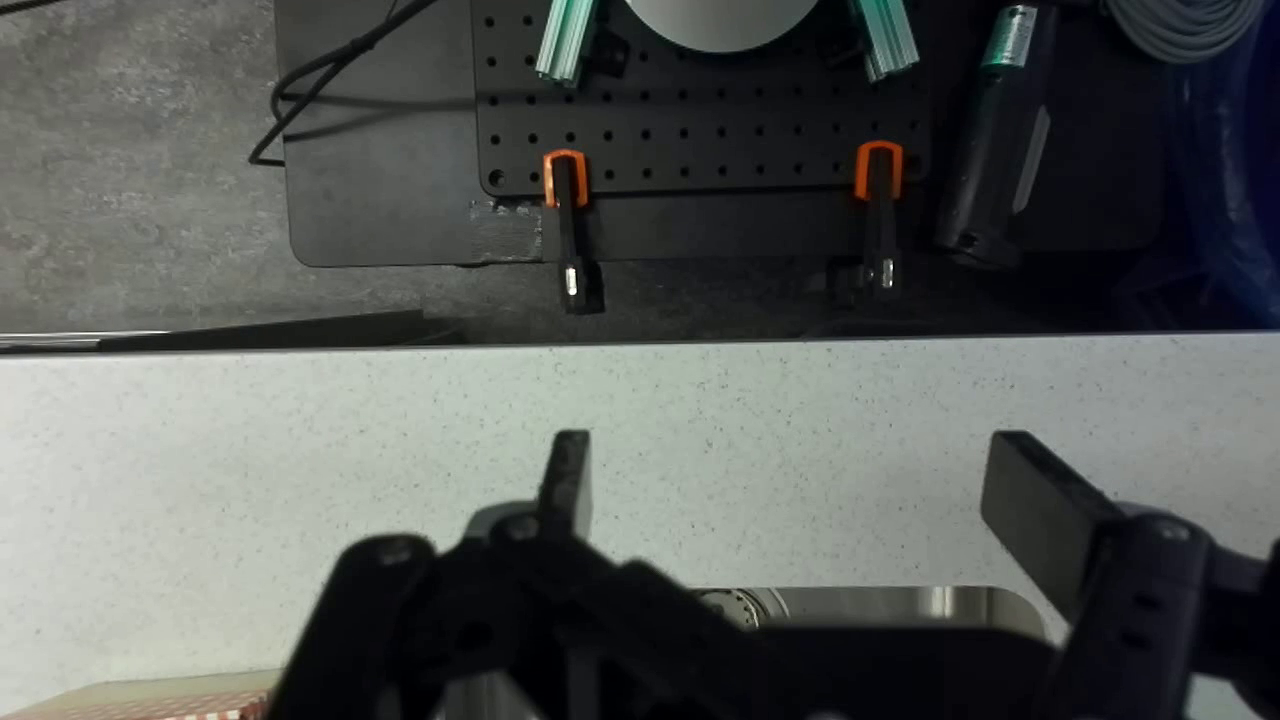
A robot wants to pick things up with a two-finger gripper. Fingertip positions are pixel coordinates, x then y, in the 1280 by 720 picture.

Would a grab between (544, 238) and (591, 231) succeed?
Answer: Yes

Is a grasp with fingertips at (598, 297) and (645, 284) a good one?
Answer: No

